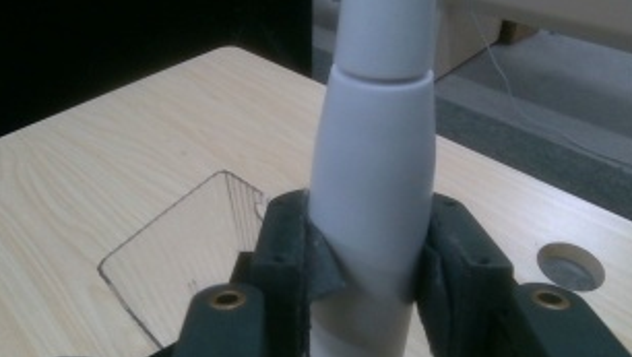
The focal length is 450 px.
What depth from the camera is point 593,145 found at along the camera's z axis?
154.3 centimetres

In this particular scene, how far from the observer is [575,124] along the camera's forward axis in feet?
5.375

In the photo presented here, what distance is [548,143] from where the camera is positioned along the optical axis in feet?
5.110

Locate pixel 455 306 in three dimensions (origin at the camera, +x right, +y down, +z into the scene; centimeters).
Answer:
(2.4, 2.2, 7.5)

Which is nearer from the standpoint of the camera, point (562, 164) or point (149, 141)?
point (149, 141)

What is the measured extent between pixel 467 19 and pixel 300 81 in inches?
57.01

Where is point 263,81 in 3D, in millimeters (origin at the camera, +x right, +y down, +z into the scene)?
(-71, -131, 614)

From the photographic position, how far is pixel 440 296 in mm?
79

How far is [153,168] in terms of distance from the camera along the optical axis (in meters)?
0.473

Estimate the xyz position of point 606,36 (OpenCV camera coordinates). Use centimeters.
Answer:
(83.0, -40.7, 128.4)

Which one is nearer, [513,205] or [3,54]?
[513,205]

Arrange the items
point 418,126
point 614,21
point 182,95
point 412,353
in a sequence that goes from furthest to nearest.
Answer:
point 614,21, point 182,95, point 412,353, point 418,126

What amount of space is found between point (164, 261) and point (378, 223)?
214 millimetres

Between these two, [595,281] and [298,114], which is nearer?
[595,281]

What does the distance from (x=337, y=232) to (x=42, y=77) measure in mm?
897

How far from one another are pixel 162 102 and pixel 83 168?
14.3 cm

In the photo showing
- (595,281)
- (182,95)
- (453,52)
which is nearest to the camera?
(595,281)

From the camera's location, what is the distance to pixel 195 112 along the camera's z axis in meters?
0.560

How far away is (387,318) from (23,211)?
17.50 inches

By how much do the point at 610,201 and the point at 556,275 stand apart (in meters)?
1.202

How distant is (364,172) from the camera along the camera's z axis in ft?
0.259

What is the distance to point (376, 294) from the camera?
0.290 ft

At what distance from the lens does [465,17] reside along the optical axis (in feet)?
5.895
